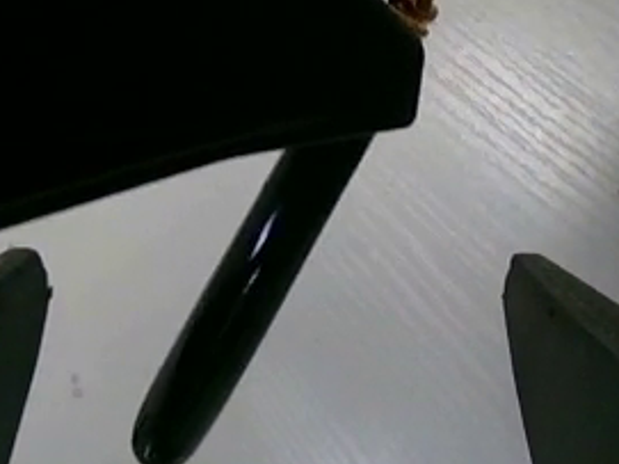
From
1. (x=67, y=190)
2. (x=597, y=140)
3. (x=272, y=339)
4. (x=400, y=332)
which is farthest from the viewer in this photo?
(x=272, y=339)

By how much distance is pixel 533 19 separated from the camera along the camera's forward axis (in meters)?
0.256

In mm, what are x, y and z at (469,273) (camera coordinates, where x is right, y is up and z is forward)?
(45, -11, 255)

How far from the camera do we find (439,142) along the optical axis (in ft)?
0.872

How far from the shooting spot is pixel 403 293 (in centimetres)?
26.6

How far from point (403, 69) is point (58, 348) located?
9.87 inches

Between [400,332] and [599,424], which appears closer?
[599,424]

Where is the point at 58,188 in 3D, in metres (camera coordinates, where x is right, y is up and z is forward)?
(-0.026, 0.005, 0.094)

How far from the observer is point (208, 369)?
0.138 meters

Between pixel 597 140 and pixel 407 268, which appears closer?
pixel 597 140

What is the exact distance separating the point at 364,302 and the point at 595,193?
0.075m

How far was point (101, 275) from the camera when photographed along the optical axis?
1.082 feet

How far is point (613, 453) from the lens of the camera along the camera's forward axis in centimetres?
10.2

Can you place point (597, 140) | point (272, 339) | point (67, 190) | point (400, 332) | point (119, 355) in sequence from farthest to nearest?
point (119, 355) → point (272, 339) → point (400, 332) → point (597, 140) → point (67, 190)

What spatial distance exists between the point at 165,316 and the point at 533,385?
19.3 cm

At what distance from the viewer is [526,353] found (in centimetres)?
14.1

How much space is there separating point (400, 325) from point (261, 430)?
0.188ft

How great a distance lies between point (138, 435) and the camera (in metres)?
0.144

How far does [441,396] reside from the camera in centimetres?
25.5

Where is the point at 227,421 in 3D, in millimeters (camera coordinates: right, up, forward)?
(-26, -60, 291)

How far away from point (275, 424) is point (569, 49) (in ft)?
0.467

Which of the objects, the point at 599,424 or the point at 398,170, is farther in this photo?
the point at 398,170

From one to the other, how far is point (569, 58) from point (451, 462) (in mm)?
117
